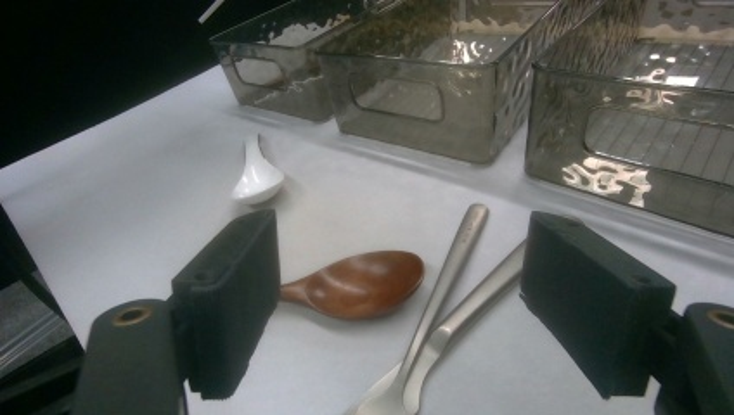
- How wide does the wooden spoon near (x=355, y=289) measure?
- about 0.034 m
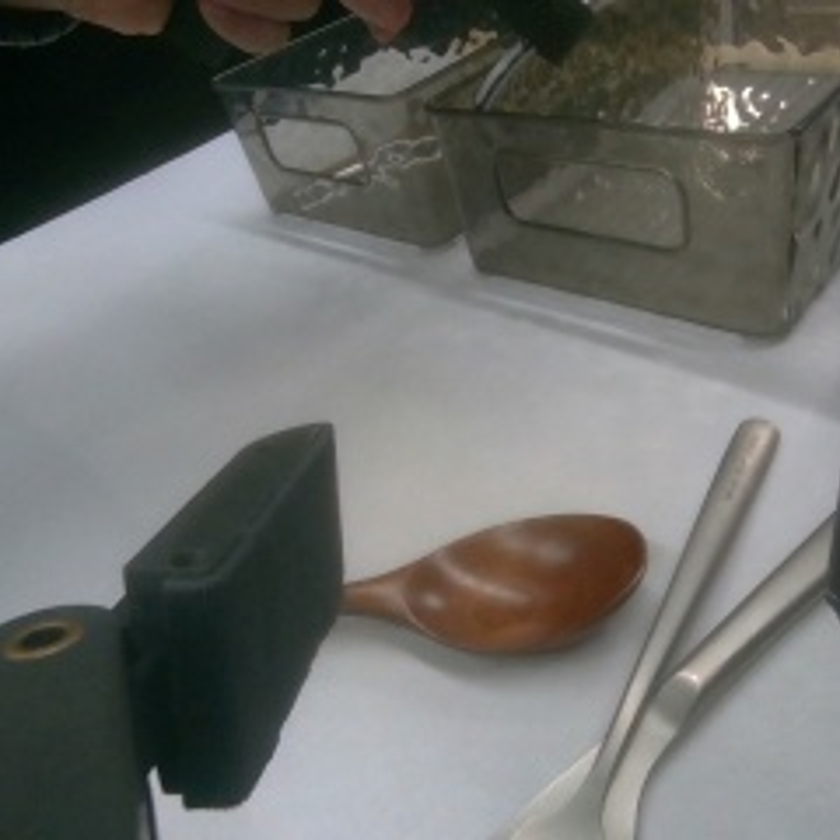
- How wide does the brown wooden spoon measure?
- about 0.033 m
